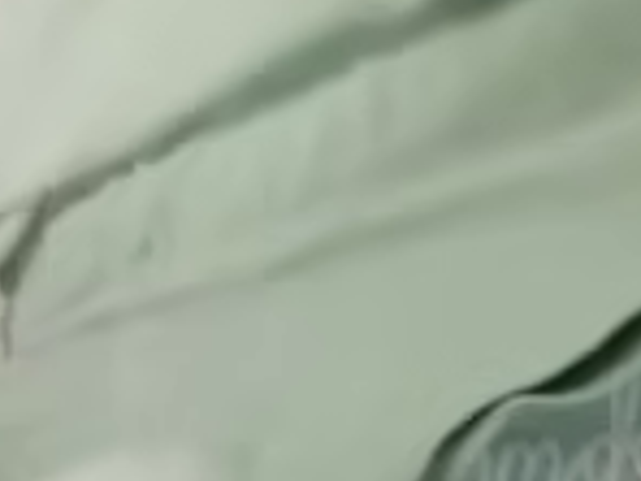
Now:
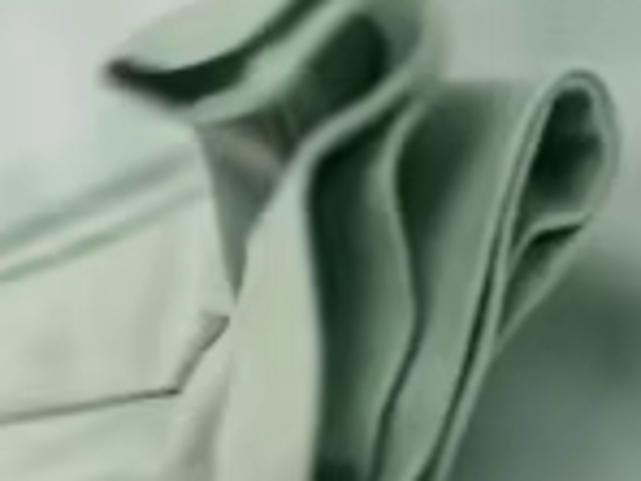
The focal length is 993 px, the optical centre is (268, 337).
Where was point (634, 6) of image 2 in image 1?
out of view
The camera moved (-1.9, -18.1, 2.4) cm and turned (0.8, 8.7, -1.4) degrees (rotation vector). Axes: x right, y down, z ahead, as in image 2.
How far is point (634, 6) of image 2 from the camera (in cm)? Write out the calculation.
Same point in image 1: out of view, so can't triangulate
Depth ≈ 16.2 cm
